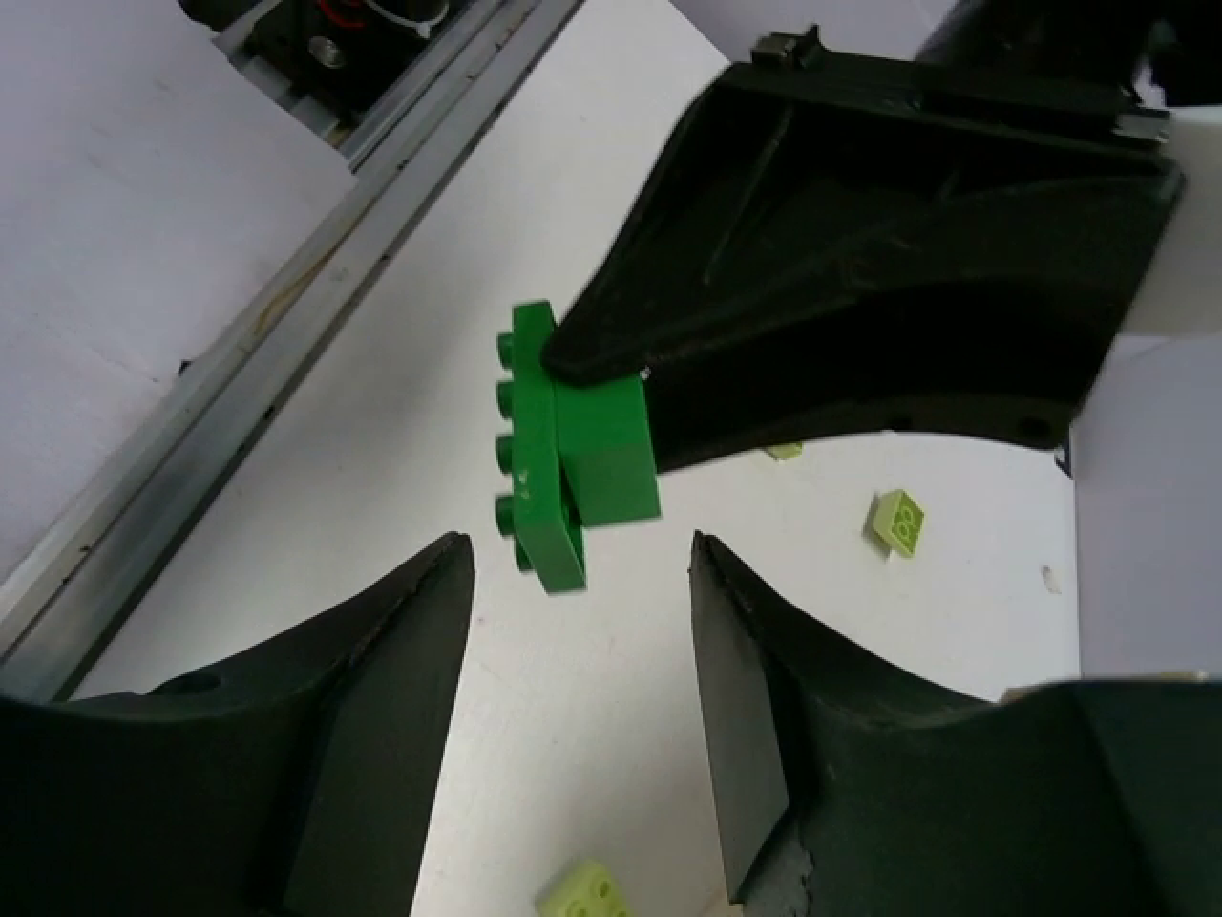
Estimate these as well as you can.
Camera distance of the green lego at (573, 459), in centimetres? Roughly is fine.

16 centimetres

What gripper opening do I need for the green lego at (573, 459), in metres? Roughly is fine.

0.02 metres

